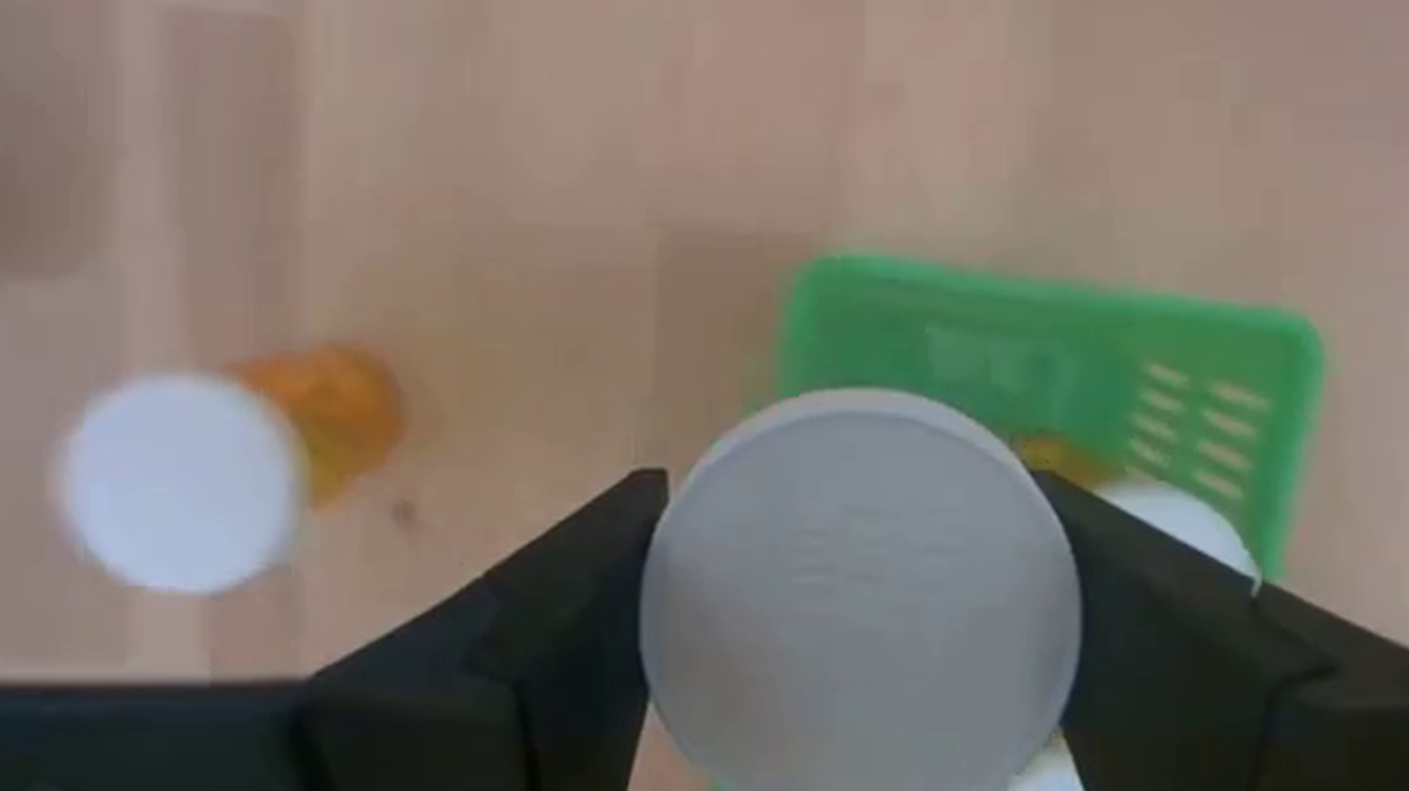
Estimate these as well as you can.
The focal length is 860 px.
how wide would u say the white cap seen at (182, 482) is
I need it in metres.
0.047 m, roughly.

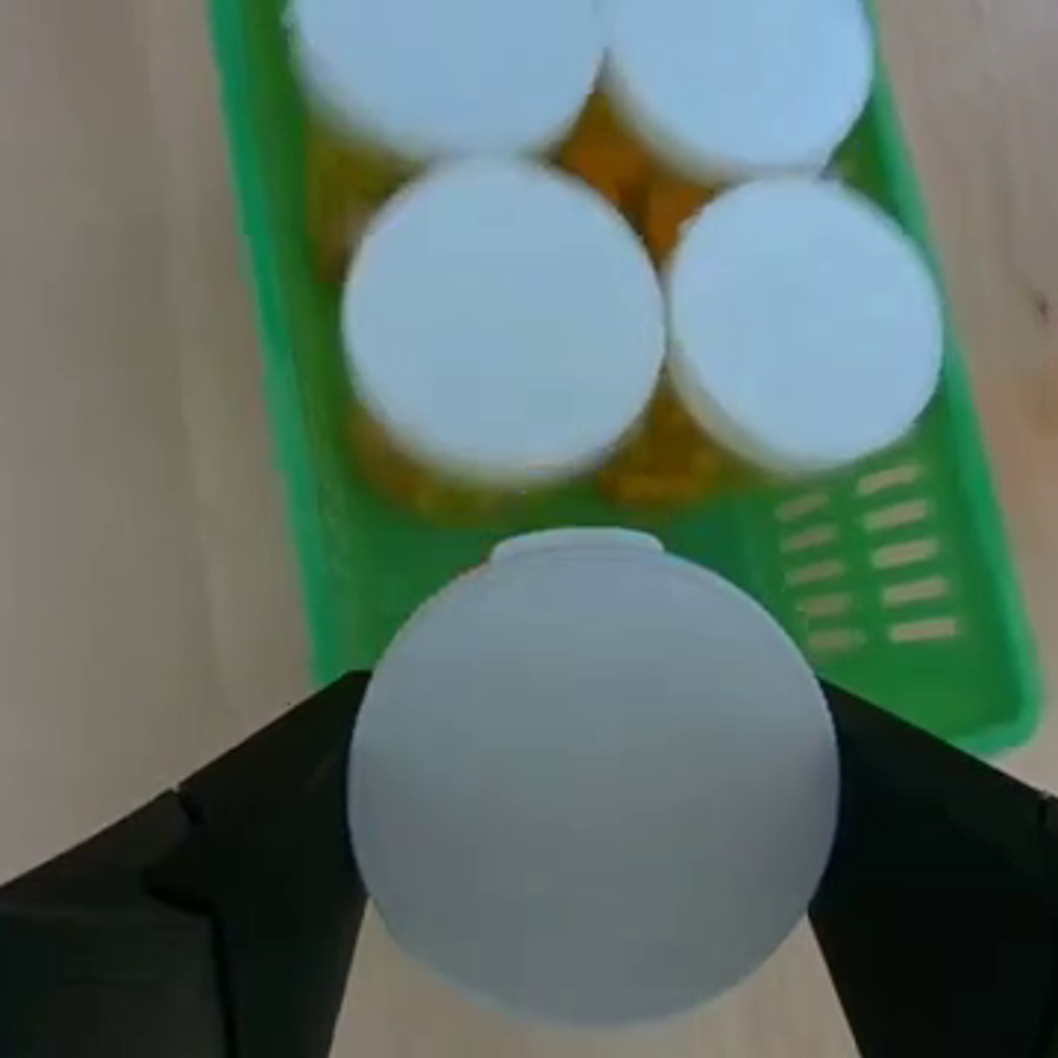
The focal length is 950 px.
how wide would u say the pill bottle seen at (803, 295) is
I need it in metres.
0.041 m, roughly.

